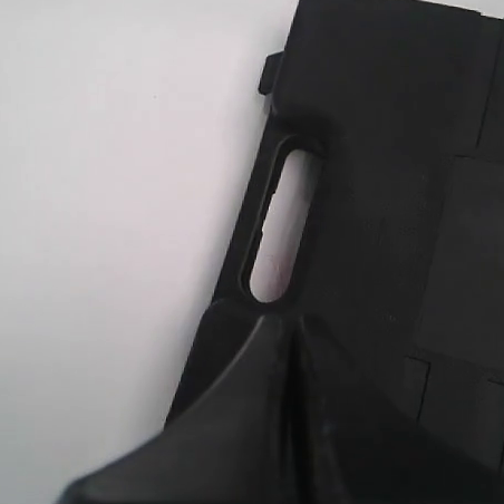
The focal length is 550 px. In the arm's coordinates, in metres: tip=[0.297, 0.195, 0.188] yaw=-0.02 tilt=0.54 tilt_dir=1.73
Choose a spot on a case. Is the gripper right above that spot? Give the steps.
Case: pixel (441, 186)
Going straight down, the gripper lands at: (312, 356)
Gap right in the picture ≈ 0.062 m
Gap up in the picture ≈ 0.083 m
Picture right, in the arm's axes = (cos(yaw), sin(yaw)) = (cos(-0.02), sin(-0.02)) = (1.000, -0.020)
Picture up, in the arm's axes = (-sin(yaw), cos(yaw)) = (0.020, 1.000)
Move = gap right × picture right + gap up × picture up = 0.062 × (1.000, -0.020) + 0.083 × (0.020, 1.000) = (0.064, 0.082) m
New position = tip + move = (0.297, 0.195) + (0.064, 0.082) = (0.361, 0.277) m
Distance to move = √(0.064² + 0.082²) = 0.104 m
Lined up (within 0.02 m)? 0.104 ≥ 0.02, so no
